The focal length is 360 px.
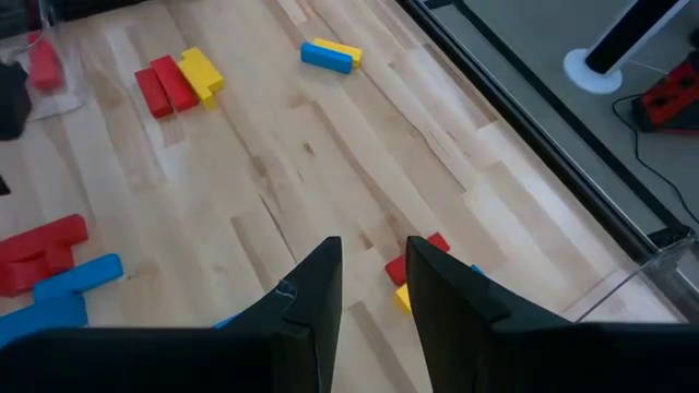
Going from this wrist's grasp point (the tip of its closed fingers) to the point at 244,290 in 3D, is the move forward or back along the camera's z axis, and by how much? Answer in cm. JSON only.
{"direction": "forward", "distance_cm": 27.2}

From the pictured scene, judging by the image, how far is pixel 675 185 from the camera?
61.02 inches

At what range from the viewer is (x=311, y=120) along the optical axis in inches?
19.18

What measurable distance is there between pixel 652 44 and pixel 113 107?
8.522ft

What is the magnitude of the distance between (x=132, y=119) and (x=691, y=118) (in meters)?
2.122

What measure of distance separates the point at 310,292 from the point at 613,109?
2.141m

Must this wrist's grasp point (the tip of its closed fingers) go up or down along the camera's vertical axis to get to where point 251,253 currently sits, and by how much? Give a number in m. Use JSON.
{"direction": "down", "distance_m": 0.050}

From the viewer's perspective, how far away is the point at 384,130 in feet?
1.608

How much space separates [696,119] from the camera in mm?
1561

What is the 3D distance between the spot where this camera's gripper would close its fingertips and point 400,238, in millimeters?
320

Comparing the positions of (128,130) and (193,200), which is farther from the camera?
(128,130)

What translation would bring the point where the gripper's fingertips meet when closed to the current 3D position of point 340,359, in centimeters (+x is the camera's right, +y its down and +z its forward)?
(-1.9, 15.1, 25.1)

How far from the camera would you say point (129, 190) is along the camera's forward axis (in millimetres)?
420

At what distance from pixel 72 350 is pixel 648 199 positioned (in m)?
1.973

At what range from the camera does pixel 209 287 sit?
380 millimetres

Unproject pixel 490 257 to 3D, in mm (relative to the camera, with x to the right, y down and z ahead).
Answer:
(170, 76, 423)

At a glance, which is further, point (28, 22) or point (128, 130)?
point (28, 22)

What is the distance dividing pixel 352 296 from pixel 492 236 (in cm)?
18.8

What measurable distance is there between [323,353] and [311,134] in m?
0.427

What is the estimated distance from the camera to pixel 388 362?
0.363m

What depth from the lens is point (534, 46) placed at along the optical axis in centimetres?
186.1

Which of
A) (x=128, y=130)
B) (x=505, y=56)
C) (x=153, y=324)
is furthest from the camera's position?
(x=505, y=56)

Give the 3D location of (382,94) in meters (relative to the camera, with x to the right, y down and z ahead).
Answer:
(0.050, -0.145, 0.518)

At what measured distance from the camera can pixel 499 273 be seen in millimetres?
415

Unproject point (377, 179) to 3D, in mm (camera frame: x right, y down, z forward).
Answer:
(37, -18, 455)

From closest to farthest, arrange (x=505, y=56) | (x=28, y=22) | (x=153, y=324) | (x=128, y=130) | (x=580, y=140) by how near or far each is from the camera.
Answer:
(x=153, y=324) < (x=128, y=130) < (x=28, y=22) < (x=580, y=140) < (x=505, y=56)

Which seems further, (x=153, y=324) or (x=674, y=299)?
(x=674, y=299)
